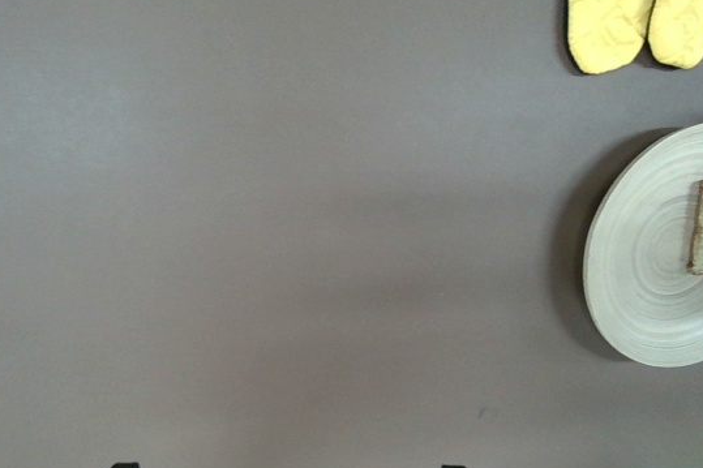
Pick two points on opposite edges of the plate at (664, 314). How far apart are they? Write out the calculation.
Real span ≈ 28.0 cm
Edge pixels: (659, 141), (659, 365)
Span in pixels = 365 - 141 = 224 px
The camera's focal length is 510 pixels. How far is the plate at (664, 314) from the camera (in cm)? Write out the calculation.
Depth = focal length × real span / span in pixels = 510 × 28.0 / 224 = 63.8 cm
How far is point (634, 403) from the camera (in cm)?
70.7
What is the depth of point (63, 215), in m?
0.52
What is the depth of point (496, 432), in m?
0.68
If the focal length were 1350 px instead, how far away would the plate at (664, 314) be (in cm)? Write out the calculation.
Depth = focal length × real span / span in pixels = 1350 × 28.0 / 224 = 168.8 cm
